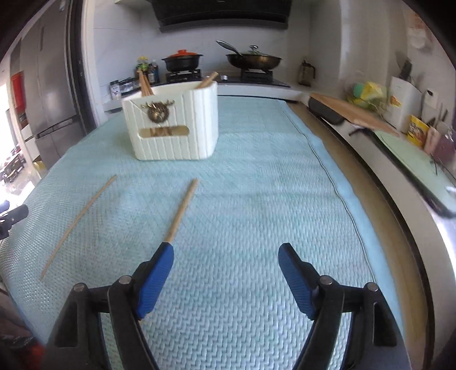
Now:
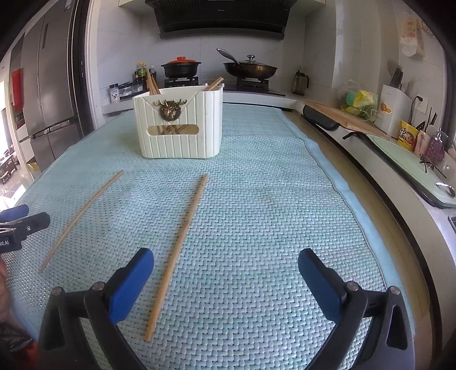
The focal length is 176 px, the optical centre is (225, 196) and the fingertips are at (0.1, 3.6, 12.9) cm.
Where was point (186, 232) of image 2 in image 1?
[170, 244]
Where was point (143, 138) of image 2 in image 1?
[135, 141]
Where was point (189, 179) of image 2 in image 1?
[179, 185]
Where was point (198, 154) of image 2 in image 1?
[191, 155]
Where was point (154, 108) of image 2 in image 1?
[143, 110]
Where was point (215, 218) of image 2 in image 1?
[201, 228]
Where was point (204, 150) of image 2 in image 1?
[196, 151]
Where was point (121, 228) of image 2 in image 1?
[111, 237]
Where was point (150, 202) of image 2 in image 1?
[139, 210]
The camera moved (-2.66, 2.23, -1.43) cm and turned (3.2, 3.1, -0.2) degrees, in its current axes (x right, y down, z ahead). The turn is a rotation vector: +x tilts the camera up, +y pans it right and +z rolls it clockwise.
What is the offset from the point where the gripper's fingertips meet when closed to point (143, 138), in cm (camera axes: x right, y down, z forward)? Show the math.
Same point in image 1: (135, 141)
Lens distortion: too large to triangulate
Estimated depth: about 28.9 cm
Right of the camera: about -15.2 cm
Down from the camera: about -10.9 cm
Offset = (right, down, depth) - fingertips = (-15.2, -10.9, 28.9) - (0.1, 3.6, 12.9) = (-15.3, -14.5, 16.0) cm
Between the fingers? no
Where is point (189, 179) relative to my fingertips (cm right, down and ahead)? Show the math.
Same point in image 1: (179, 185)
Lens distortion: too large to triangulate
Estimated depth: about 26.6 cm
Right of the camera = (x - centre x) * depth / focal length = (189 - 225) * 26.6 / 176 = -5.4 cm
Down from the camera = (y - centre y) * depth / focal length = (179 - 196) * 26.6 / 176 = -2.6 cm
Offset = (right, down, depth) - fingertips = (-5.4, -2.6, 26.6) - (0.1, 3.6, 12.9) = (-5.5, -6.2, 13.7) cm
Between the fingers? no
